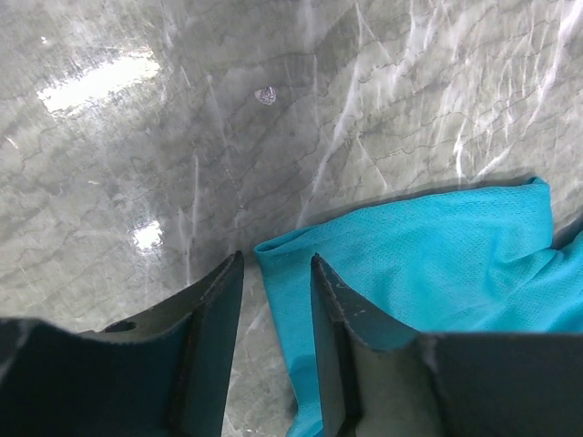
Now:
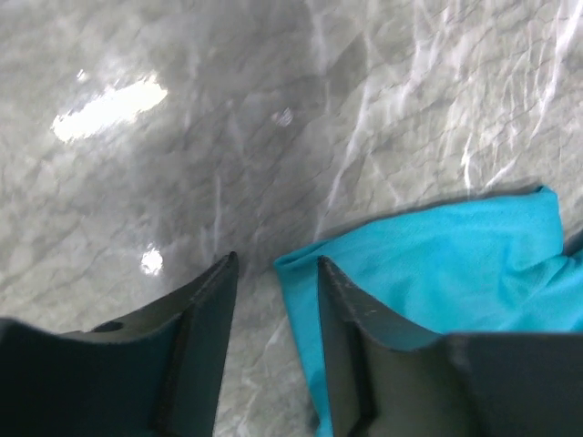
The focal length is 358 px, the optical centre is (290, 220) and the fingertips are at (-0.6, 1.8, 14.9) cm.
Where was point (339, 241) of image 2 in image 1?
[323, 228]
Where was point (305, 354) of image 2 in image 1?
[286, 342]
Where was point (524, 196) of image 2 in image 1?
[516, 187]
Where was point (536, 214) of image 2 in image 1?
[527, 206]
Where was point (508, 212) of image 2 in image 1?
[499, 203]
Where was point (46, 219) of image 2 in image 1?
[11, 197]
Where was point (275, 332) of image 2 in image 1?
[256, 319]
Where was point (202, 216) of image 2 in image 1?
[180, 197]
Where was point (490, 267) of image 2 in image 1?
[477, 258]
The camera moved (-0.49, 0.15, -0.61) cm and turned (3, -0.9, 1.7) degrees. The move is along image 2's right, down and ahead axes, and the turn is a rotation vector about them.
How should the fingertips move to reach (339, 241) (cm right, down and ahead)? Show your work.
Match in image 1: (323, 228)
Lens distortion: small
With the camera's turn undone = (323, 228) rotated by (-3, 0.9, -1.7) degrees = (329, 246)
Shift in x = 329 - 339 = -10 px
Pixels from centre = 329 - 290 = 39 px
Depth = (focal length * move right - pixels from centre * move ahead) / shift = (358 * (-0.49) - 39 * (-0.61)) / (-10) = (-175.42 - (-23.79)) / (-10) = -151.63 / (-10) = 15.2 cm
Right of the camera = (x - centre x) * depth / focal length = (339 - 290) * 15.2 / 358 = 2.1 cm
Down from the camera = (y - centre y) * depth / focal length = (241 - 220) * 15.2 / 358 = 0.9 cm
From the fingertips = (right, down, depth) - fingertips = (2.1, 0.9, 15.2) - (-0.6, 1.8, 14.9) = (2.7, -0.9, 0.3) cm
If I closed now, would that point be between the fingertips? maybe
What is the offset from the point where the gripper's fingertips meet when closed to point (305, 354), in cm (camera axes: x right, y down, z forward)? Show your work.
Match in image 1: (286, 342)
Lens distortion: small
With the camera's turn undone = (286, 342) rotated by (-3, 0.9, -1.7) degrees = (296, 363)
Shift in x = 296 - 305 = -9 px, too small to triangulate
Estimated depth ≈ 17.8 cm
Right of the camera = (x - centre x) * depth / focal length = (305 - 290) * 17.8 / 358 = 0.7 cm
Down from the camera = (y - centre y) * depth / focal length = (354 - 220) * 17.8 / 358 = 6.7 cm
From the fingertips = (right, down, depth) - fingertips = (0.7, 6.7, 17.8) - (-0.6, 1.8, 14.9) = (1.3, 4.9, 2.9) cm
If I closed now, would that point be between the fingertips? no
